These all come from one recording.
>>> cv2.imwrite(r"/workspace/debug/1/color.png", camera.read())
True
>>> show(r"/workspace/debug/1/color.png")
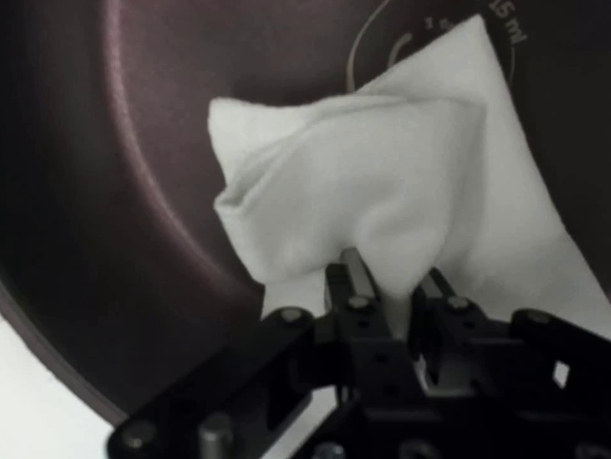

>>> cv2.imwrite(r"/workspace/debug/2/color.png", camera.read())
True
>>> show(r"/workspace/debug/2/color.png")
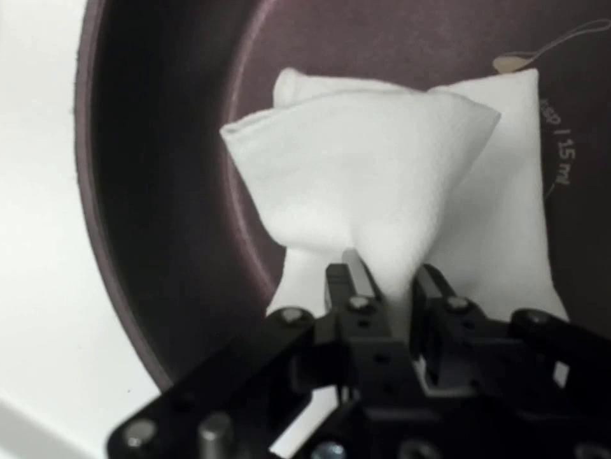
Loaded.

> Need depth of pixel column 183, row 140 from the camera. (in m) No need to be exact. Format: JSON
{"answer_m": 0.20}
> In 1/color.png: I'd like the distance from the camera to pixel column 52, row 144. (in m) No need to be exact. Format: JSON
{"answer_m": 0.16}
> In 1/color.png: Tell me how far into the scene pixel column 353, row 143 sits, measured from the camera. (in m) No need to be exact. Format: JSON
{"answer_m": 0.15}
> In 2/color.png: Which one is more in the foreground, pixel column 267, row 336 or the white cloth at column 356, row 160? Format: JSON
{"answer": "pixel column 267, row 336"}
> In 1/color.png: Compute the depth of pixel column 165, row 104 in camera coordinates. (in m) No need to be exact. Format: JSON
{"answer_m": 0.17}
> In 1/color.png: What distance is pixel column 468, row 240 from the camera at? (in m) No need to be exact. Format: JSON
{"answer_m": 0.16}
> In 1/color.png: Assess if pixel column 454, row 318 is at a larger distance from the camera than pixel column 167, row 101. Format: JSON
{"answer": false}
